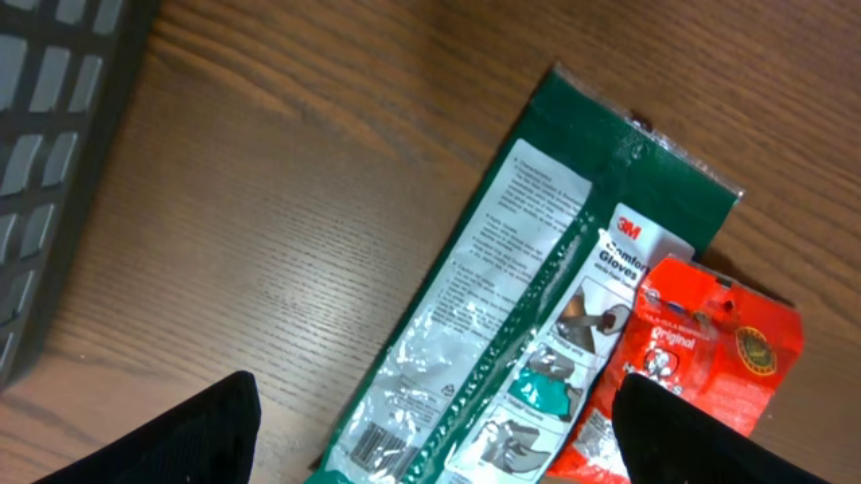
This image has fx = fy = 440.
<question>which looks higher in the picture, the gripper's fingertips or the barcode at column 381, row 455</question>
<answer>The gripper's fingertips are higher in the picture.</answer>
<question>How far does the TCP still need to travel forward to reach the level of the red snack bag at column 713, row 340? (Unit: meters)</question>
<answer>Roughly 0.129 m ahead of the tips.</answer>
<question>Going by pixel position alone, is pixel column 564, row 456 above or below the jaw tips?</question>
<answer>Pixel column 564, row 456 appears below the jaw tips in the photo.</answer>
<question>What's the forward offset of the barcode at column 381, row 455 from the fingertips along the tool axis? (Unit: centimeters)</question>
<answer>The barcode at column 381, row 455: 12.0 cm.</answer>
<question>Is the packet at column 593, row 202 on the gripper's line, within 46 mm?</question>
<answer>no</answer>
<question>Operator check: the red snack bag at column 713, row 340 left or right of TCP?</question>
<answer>right</answer>
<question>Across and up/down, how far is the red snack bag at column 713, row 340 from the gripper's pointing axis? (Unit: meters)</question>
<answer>Move the gripper 0.162 m right and 0.089 m down.</answer>
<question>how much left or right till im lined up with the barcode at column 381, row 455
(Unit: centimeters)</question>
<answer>About 3.3 cm left.</answer>
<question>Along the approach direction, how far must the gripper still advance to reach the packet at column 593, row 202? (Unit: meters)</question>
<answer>0.165 m from the fingertips.</answer>
